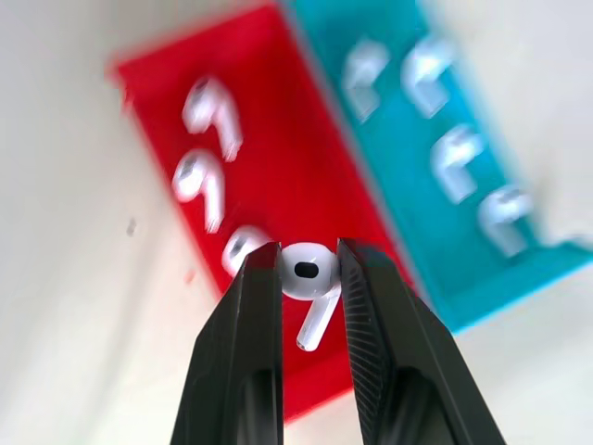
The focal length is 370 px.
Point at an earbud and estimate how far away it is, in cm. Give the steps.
Pixel: (208, 107)
Edges: (189, 94), (242, 136)
Span in pixels = √((242 - 189)² + (136 - 94)²) = 68 px
Actual span ≈ 3.1 cm
Depth = focal length × actual span / span in pixels = 370 × 3.1 / 68 = 16.9 cm
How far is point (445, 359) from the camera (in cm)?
6.1
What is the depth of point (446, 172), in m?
0.198
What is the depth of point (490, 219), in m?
0.195
